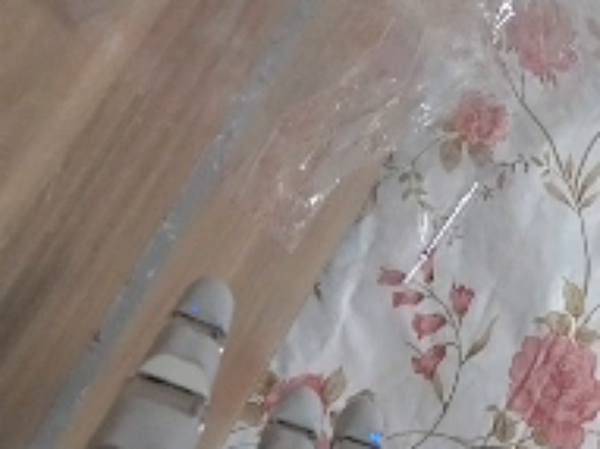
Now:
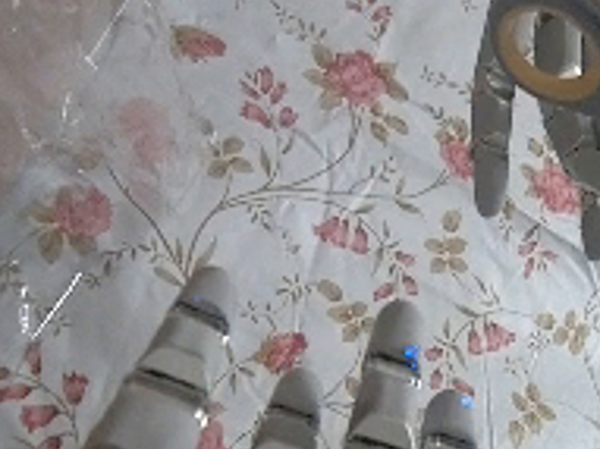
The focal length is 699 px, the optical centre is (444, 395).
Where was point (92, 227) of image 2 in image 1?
[490, 137]
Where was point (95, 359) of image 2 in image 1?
[483, 273]
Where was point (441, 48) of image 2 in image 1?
out of view
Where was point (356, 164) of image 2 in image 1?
out of view
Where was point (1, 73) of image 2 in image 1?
out of view
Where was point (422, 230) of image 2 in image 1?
out of view
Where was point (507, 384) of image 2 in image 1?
out of view
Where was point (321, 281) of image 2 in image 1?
out of view
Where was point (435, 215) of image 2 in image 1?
out of view
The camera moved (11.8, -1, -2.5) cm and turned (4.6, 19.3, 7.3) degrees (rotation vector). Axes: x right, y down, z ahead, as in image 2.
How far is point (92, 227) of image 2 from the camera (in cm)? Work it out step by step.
In image 1: (490, 137)
Lens distortion: small, but non-square pixels can throw off triangulation
Estimated depth ≈ 58.6 cm
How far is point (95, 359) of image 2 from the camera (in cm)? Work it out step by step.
In image 1: (483, 273)
Lens distortion: small, but non-square pixels can throw off triangulation
Estimated depth ≈ 57.1 cm
